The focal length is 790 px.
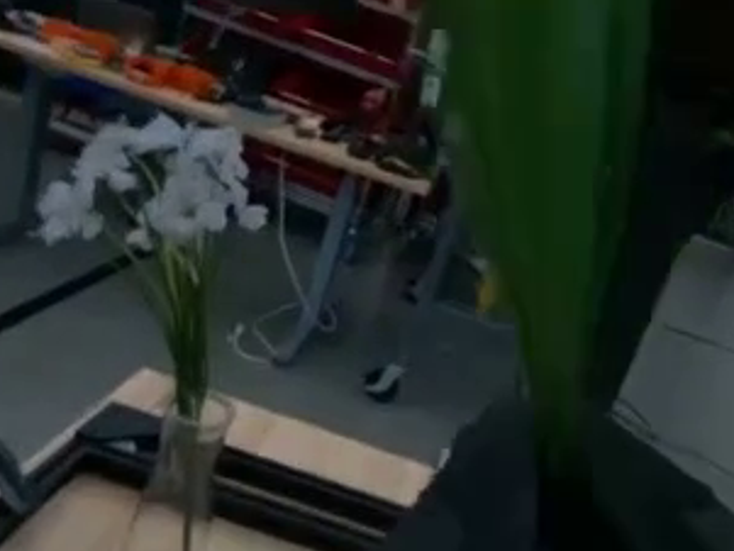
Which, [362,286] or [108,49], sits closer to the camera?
[108,49]

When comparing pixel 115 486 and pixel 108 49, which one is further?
pixel 108 49

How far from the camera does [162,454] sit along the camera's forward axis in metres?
0.53

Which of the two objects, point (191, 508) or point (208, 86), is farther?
point (208, 86)

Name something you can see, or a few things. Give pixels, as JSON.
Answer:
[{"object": "glass vase", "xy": [184, 452]}, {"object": "green stem", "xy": [547, 342]}]

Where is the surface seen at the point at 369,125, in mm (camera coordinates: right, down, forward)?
(20, -583, 3131)

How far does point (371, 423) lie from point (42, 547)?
2.04 meters

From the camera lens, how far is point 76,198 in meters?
0.49

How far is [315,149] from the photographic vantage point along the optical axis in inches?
106.95

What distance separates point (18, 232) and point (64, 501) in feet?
9.47

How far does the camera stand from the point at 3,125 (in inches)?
179.48

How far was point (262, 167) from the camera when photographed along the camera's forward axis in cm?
364.5

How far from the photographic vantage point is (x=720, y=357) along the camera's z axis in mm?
4276

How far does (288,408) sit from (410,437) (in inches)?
15.76

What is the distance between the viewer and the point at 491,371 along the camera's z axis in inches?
127.23

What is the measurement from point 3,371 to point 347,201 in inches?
49.07

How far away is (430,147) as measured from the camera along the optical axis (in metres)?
2.91

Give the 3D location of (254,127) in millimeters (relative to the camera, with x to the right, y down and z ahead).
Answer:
(-364, -493, 2745)
